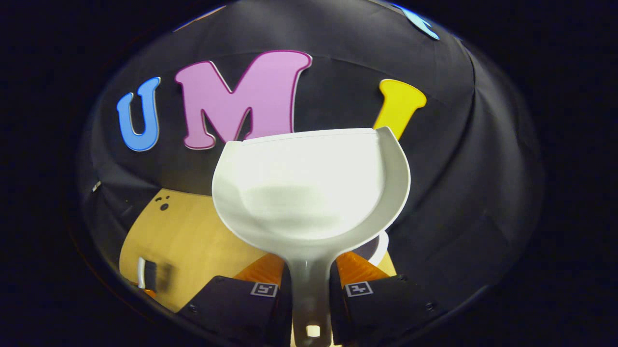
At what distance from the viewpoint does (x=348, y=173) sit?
0.163m

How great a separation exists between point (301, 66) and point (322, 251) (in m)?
0.317

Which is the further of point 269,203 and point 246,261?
point 246,261

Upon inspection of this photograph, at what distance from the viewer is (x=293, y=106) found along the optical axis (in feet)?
0.887

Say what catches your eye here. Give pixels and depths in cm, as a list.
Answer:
- dustpan (309, 188): 16.5 cm

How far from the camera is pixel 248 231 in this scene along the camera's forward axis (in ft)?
0.427

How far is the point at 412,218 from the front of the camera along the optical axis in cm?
48.7

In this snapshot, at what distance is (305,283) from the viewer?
8.4cm

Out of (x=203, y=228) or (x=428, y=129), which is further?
(x=203, y=228)

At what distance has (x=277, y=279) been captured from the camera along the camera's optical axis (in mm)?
79

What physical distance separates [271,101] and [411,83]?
295mm

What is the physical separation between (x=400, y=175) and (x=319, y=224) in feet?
0.324

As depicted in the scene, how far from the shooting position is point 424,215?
44.4 cm

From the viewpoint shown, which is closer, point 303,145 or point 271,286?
point 271,286

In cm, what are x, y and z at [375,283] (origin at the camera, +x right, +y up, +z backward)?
(3.8, -6.9, -6.2)

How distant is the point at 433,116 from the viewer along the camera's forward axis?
0.813 ft

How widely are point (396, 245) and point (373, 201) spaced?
1.895 feet

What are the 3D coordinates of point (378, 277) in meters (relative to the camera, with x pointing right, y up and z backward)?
(0.045, -0.074, -0.073)
